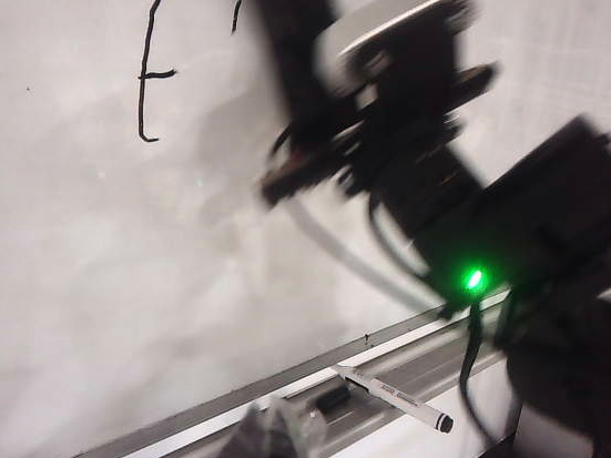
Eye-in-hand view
teleop check: sideways distance from claw to the silver metal ledge at <167, 430> (meters)? A rough figure will do. -> Left 0.11 meters
Project the fingertip-to-silver metal ledge at <167, 430> vector onto the approach axis: how long is it (meters)? A rough figure will do. -> 0.21 meters
How much lateral travel brings the tool tip in line with the wide glossy white whiteboard at <79, 288> (meters)? A rough figure will do. -> Left 0.14 meters
What's the along-axis gap between the gripper tips and the wide glossy white whiteboard at <79, 288> (meters)? A rough figure will do. -> 0.20 meters
